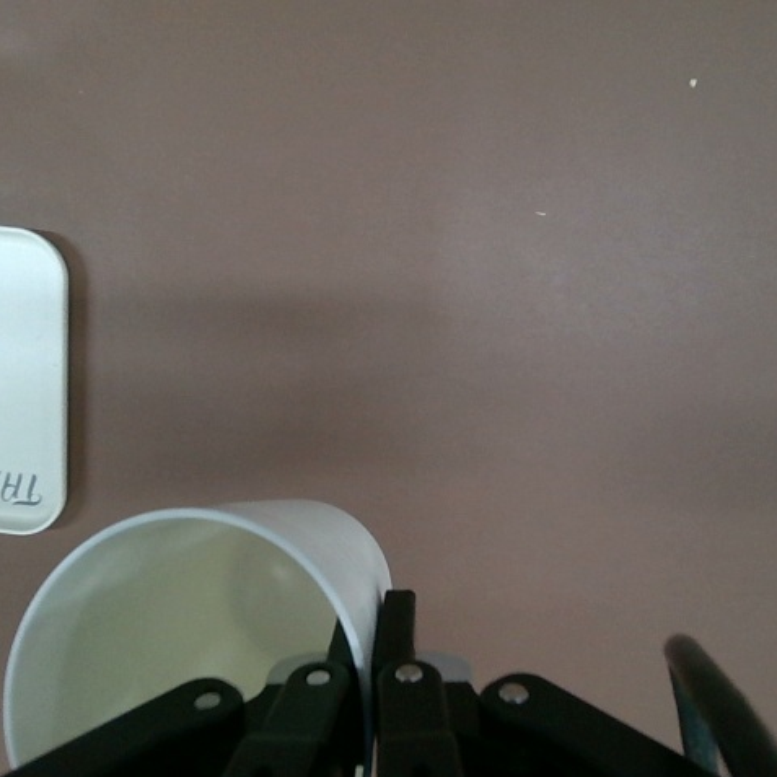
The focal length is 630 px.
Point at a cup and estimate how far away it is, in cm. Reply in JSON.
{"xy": [178, 595], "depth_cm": 18.9}
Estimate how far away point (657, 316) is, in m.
0.432
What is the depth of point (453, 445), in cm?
45.0
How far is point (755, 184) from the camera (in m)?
0.416
